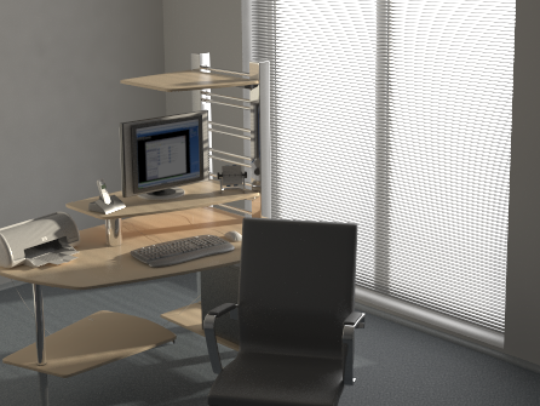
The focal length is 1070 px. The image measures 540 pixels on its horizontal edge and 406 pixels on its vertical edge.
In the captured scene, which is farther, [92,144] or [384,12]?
[92,144]

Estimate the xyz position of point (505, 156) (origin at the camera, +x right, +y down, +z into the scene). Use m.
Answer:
(1.24, -0.24, 5.68)

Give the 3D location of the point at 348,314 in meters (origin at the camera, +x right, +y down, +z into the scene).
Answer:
(0.32, 0.45, 4.44)

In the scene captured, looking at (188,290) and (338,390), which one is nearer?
(338,390)

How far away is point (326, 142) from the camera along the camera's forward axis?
21.1ft

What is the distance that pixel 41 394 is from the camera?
198 inches

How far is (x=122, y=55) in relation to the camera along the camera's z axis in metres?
7.08

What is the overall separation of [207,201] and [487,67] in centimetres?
159

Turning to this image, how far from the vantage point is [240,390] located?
4.14m

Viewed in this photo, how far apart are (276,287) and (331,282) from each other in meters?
0.23

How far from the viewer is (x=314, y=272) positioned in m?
4.48

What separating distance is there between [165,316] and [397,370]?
4.26 ft

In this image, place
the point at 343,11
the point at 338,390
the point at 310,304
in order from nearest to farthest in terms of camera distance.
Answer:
the point at 338,390
the point at 310,304
the point at 343,11

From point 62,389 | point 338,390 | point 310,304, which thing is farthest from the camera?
point 62,389

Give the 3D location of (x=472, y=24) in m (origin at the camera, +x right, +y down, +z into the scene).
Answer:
(1.04, -0.92, 5.50)

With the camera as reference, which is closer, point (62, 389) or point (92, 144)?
point (62, 389)

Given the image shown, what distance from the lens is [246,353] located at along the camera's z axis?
15.0 ft

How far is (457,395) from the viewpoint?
17.4ft

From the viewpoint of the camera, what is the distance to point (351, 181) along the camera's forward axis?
21.4 ft

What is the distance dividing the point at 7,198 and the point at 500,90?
311cm

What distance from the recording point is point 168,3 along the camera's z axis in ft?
23.5

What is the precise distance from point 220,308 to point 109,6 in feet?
10.6

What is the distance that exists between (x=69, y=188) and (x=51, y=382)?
182 centimetres
